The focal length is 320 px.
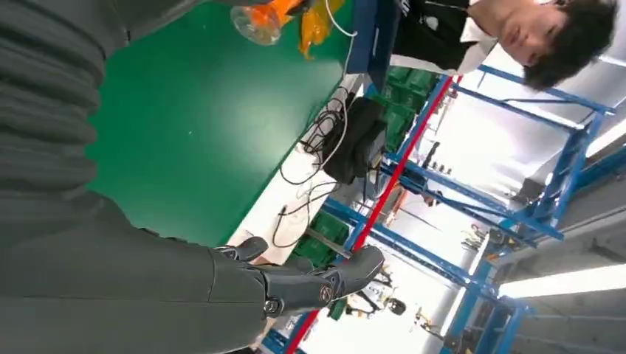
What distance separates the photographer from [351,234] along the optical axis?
247.2 centimetres

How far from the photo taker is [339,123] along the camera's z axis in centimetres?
97.5

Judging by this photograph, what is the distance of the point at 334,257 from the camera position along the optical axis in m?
2.389

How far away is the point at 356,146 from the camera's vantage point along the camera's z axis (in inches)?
38.70

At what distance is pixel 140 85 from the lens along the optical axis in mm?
371

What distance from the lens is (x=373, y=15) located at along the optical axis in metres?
0.723

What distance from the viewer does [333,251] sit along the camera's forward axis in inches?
94.21

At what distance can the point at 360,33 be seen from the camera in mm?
754

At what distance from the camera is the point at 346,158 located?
993mm
